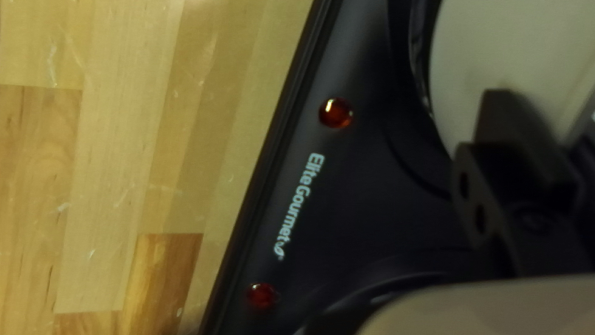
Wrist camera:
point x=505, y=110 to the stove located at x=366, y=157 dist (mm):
119
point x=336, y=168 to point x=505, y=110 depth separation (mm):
116
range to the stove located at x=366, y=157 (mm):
261
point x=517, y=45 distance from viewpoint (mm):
148
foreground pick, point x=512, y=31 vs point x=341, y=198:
point x=512, y=31
